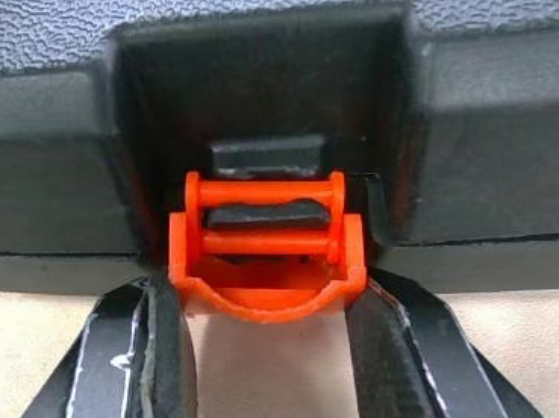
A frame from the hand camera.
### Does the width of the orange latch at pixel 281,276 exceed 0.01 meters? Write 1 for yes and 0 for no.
1

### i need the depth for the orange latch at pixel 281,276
9.3 centimeters

